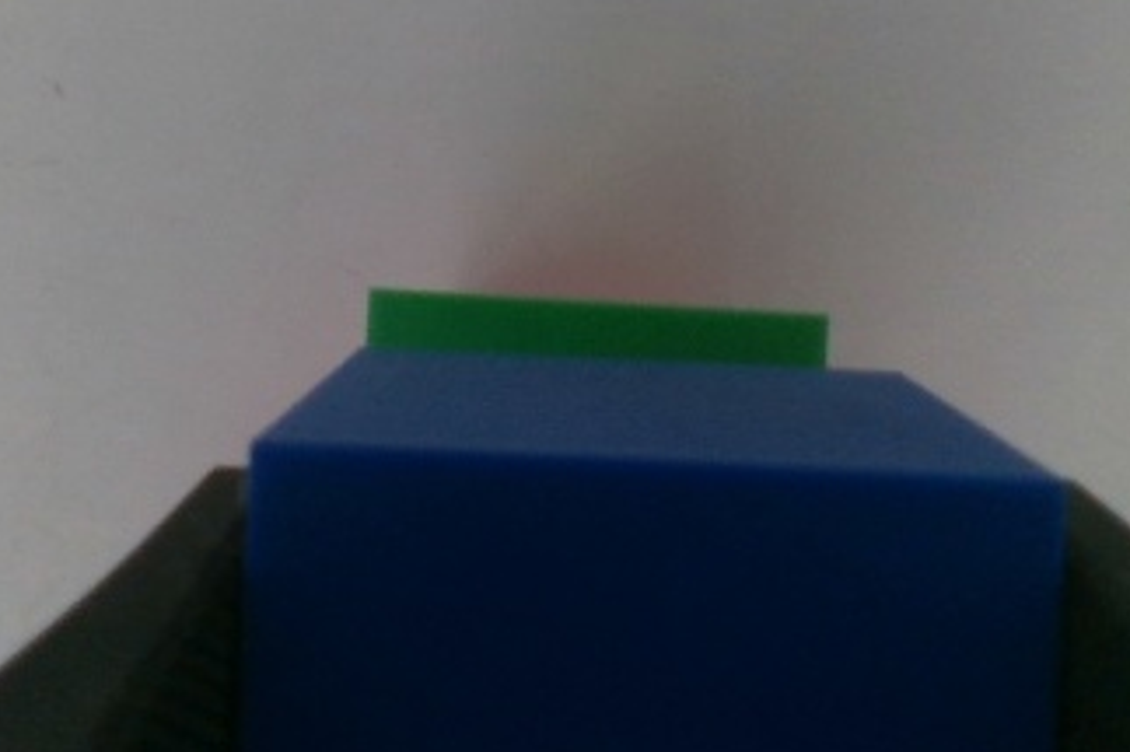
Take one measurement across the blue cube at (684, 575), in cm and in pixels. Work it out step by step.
Actual span ≈ 5.3 cm
Opposite edges: (246, 575), (1061, 575)
Span in pixels = 1061 − 246 = 815 px
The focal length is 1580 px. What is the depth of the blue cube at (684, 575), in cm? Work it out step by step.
Depth = focal length × actual span / span in pixels = 1580 × 5.3 / 815 = 10.3 cm
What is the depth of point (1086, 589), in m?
0.099
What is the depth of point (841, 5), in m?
0.273
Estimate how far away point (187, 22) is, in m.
0.270
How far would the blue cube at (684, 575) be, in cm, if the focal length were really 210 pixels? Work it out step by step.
Depth = focal length × actual span / span in pixels = 210 × 5.3 / 815 = 1.4 cm
